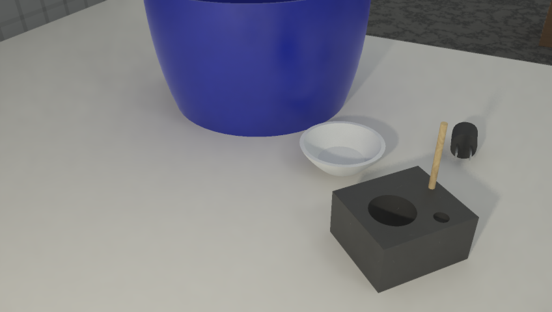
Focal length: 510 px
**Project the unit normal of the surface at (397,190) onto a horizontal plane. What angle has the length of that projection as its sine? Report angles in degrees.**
0°

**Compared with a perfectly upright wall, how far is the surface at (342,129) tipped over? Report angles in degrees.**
33°

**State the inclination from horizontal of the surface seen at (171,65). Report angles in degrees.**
83°

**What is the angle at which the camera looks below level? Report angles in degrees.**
34°

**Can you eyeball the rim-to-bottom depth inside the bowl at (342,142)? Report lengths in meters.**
0.019 m

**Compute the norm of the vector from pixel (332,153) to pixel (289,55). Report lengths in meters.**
0.105 m

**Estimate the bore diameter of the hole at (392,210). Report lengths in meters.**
0.036 m

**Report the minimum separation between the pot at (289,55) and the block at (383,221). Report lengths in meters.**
0.138 m

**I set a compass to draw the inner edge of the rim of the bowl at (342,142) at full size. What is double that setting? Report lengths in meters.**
0.073 m

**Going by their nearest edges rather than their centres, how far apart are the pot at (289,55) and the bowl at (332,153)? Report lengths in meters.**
0.023 m

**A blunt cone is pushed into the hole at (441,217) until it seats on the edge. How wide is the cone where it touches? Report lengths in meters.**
0.011 m

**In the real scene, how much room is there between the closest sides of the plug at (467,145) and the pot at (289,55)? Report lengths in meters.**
0.120 m

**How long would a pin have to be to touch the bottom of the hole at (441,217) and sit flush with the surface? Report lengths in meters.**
0.005 m

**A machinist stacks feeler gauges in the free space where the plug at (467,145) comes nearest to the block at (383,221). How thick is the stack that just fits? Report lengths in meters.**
0.076 m

